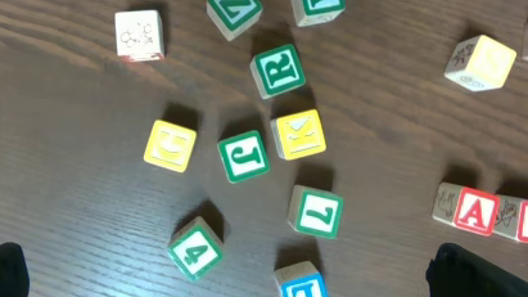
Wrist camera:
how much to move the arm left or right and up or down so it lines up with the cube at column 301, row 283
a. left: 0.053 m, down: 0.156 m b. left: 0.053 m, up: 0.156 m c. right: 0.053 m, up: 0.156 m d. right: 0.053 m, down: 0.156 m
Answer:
d.
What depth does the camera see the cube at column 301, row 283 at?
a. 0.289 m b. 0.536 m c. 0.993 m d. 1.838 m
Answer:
a.
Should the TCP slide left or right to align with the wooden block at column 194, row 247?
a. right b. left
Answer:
b.
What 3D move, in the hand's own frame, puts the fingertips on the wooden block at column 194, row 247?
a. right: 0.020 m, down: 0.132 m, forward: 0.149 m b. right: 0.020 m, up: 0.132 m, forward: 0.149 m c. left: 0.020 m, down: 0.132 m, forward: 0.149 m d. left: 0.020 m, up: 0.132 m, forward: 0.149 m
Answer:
c.
